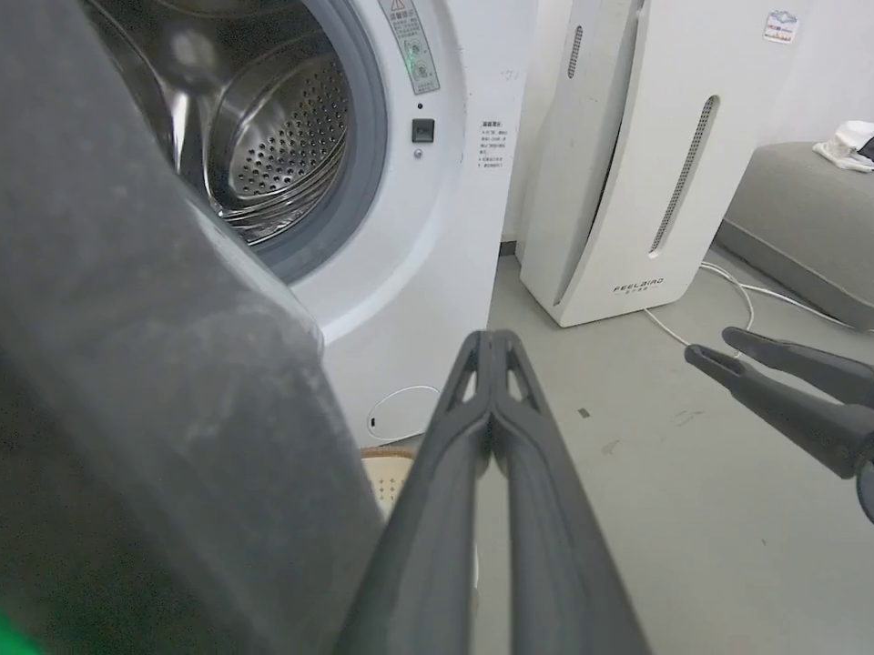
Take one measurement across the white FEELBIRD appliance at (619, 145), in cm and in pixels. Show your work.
Actual size ≈ 40.8 cm
Edge pixels: (542, 126), (740, 177)
Size in pixels = √((740 − 542)² + (177 − 126)²) = 204 px
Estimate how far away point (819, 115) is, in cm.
142.0
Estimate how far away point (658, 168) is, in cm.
77.2
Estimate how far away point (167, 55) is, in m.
0.583
